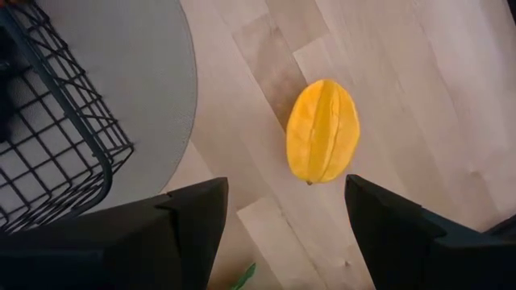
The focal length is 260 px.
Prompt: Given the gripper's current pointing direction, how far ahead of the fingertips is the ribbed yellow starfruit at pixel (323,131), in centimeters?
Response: Roughly 13.0 cm.

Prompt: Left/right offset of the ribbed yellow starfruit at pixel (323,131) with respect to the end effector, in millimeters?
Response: Right by 49 mm.

